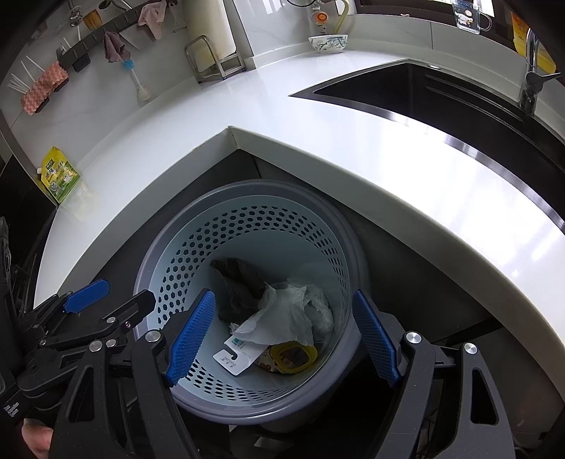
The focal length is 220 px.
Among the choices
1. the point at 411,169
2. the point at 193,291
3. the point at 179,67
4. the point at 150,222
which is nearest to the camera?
the point at 411,169

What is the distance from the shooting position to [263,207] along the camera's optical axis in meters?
0.279

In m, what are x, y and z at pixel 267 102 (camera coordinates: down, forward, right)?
(-0.188, 0.253, -0.022)

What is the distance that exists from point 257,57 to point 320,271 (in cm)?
58.7

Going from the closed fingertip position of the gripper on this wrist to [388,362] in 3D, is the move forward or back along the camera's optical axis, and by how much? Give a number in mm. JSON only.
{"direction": "back", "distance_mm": 65}

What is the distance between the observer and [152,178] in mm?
214

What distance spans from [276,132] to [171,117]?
1.130 feet

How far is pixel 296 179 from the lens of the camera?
239mm

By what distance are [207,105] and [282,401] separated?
1.457ft

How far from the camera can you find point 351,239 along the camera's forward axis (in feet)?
0.600

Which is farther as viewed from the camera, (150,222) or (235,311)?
(235,311)

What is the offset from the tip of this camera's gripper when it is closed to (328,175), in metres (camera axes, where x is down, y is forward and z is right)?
(-0.087, 0.031, 0.033)

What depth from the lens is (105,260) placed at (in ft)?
0.692

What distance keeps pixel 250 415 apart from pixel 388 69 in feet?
1.849

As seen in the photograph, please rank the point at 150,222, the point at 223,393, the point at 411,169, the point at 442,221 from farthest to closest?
the point at 150,222 > the point at 223,393 > the point at 411,169 > the point at 442,221

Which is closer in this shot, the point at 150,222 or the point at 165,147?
the point at 150,222

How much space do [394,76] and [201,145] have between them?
16.77 inches

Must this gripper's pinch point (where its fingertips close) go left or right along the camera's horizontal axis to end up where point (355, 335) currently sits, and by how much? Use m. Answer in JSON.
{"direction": "right", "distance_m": 0.052}

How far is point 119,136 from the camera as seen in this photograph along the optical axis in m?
0.512

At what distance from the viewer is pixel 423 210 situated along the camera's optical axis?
0.108 meters

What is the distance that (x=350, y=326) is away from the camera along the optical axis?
148mm

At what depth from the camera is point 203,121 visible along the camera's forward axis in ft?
0.903

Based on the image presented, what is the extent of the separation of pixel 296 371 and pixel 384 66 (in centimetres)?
60.4

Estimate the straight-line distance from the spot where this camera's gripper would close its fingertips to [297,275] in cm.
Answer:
26.6

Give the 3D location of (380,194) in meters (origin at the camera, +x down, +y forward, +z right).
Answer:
(-0.030, 0.127, 0.062)

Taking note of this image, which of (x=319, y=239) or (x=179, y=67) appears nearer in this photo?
(x=319, y=239)

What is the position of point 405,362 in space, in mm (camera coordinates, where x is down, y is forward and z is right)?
(45, 62, 45)
